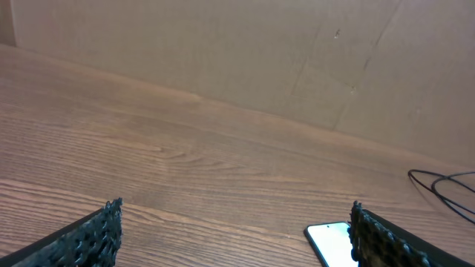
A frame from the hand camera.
Is the gripper going to be short of the phone even after moving 10 cm in the direction it points? Answer yes or no.

yes

pointing at the phone: required horizontal and vertical move
[centimetres] Positive means right and down.

[+12, +19]

